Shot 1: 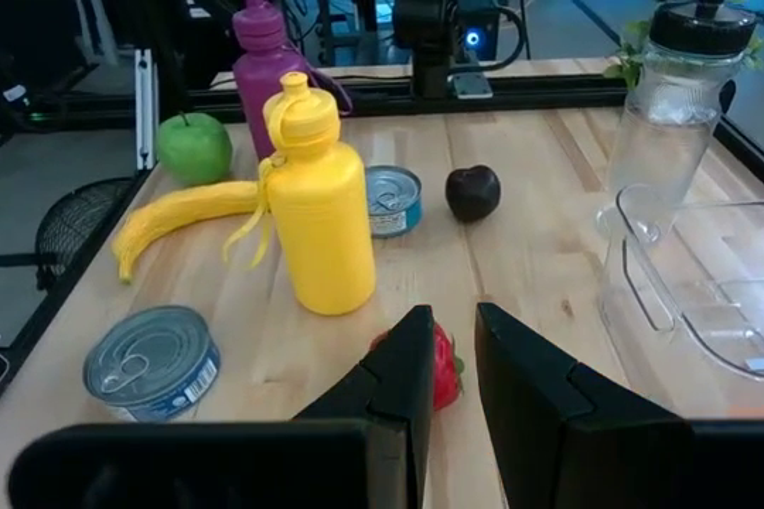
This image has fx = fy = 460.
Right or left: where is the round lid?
right
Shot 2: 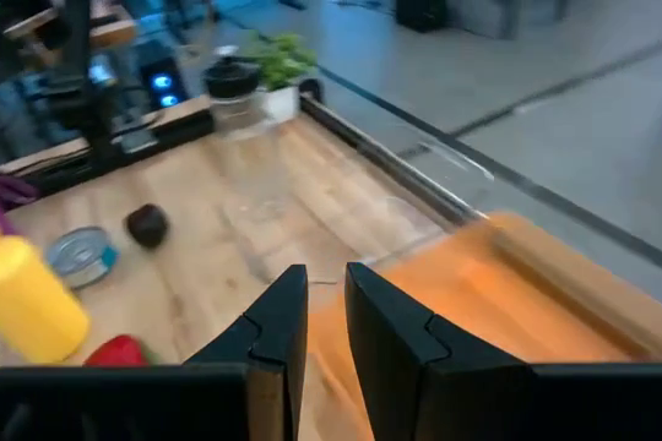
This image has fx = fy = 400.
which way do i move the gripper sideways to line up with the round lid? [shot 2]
left
